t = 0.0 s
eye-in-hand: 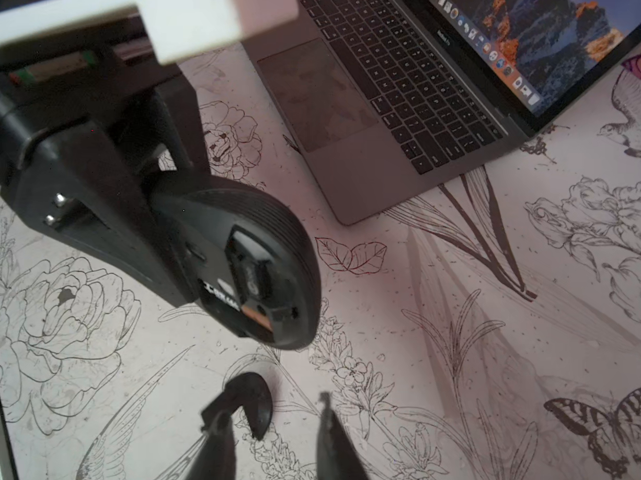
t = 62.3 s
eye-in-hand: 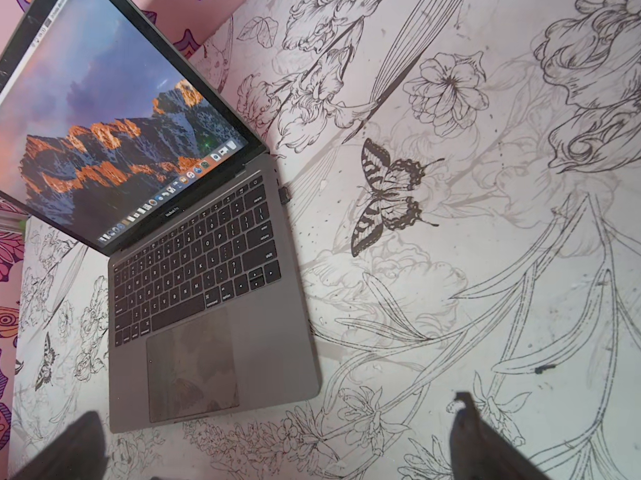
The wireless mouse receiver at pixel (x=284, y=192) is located 251 millimetres from the end effector's fingertips.
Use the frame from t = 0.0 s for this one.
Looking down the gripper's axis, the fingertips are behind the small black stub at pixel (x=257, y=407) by 127 millimetres.
